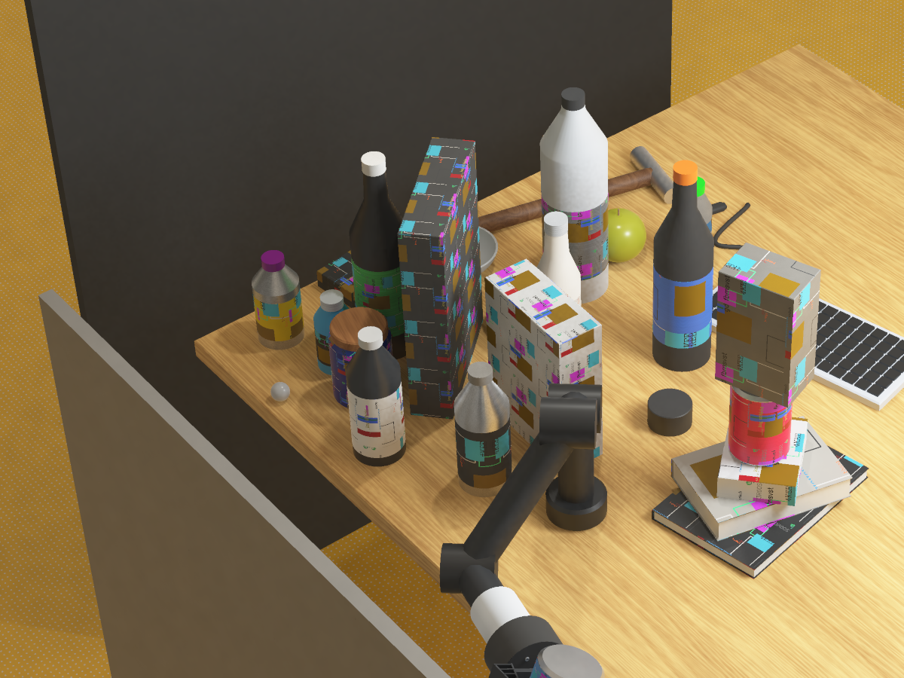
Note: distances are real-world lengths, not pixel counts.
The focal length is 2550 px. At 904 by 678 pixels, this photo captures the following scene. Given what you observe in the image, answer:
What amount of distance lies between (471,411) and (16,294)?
197.1 cm

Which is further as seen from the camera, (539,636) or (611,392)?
(611,392)

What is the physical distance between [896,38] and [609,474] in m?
2.448

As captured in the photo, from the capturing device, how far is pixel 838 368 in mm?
3268

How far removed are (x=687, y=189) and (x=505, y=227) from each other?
1.486 feet

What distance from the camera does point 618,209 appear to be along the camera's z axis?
3.438m

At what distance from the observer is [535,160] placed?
4.103 m

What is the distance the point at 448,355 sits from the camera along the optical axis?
3.179 meters

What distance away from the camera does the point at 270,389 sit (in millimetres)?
3284

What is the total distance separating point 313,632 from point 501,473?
35.3 centimetres

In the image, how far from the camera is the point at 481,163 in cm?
402.6

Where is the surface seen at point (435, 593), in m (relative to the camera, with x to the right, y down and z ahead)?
(-0.027, 0.417, 4.187)

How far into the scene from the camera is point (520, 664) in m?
2.738

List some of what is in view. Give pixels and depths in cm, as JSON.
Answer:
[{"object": "box", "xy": [441, 276], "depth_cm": 309.9}]

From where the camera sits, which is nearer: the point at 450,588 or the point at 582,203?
the point at 450,588

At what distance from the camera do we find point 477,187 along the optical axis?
4.052 metres

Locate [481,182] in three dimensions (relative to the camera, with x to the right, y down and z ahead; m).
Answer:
(0.047, -0.248, 4.051)

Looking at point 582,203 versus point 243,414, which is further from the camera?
point 243,414
